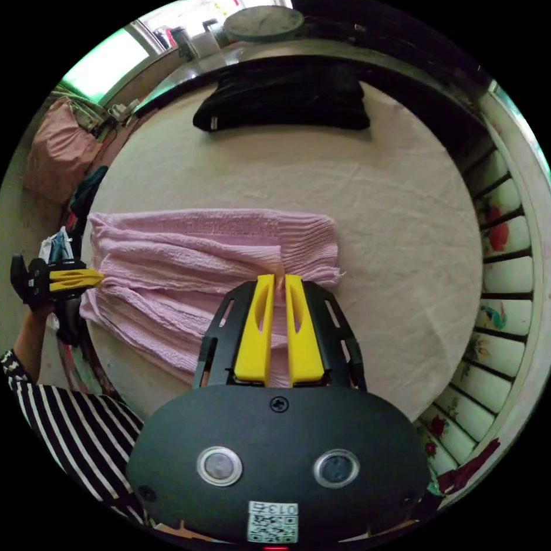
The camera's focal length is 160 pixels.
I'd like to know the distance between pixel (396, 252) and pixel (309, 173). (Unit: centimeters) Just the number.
15.1
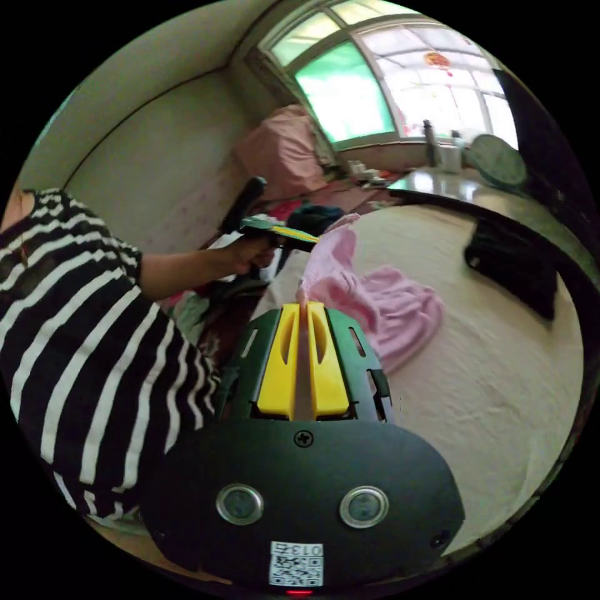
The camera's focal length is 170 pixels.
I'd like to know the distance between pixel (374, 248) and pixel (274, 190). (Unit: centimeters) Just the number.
159.4
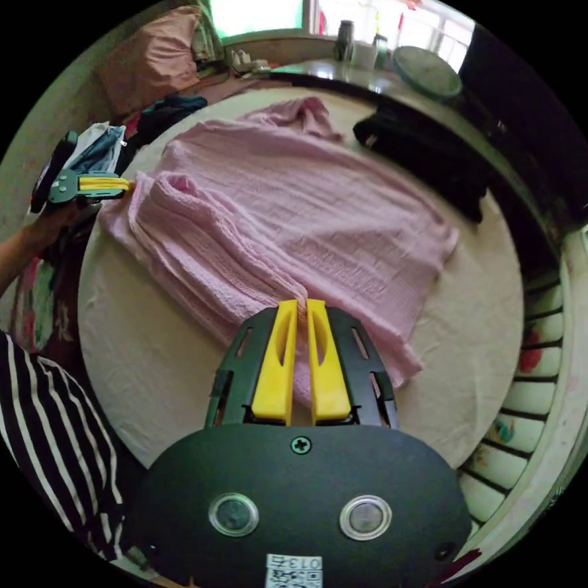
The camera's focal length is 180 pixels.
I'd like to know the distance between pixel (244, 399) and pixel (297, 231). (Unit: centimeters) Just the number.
20.5
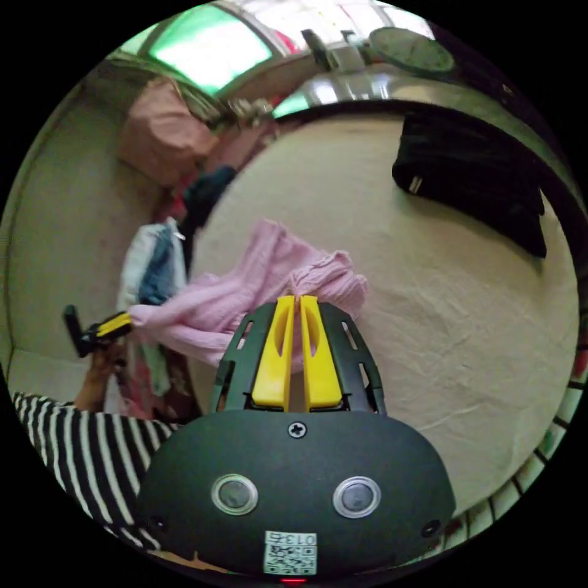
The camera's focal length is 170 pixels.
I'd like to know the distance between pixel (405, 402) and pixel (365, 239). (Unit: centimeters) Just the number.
23.8
